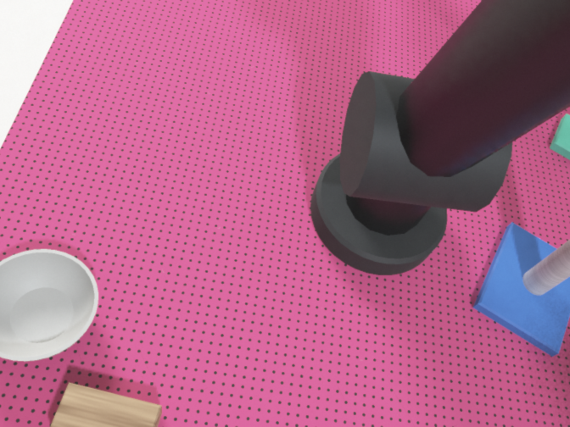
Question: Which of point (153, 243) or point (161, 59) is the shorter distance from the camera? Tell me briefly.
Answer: That's point (153, 243).

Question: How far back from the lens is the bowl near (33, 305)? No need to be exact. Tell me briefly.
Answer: Roughly 48cm.

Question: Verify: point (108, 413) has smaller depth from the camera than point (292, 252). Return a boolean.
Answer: True

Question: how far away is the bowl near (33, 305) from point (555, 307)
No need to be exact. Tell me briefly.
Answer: 50cm or so.

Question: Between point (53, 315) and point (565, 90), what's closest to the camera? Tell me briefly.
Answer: Pretty sure it's point (565, 90).

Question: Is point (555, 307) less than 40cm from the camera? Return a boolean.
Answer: False

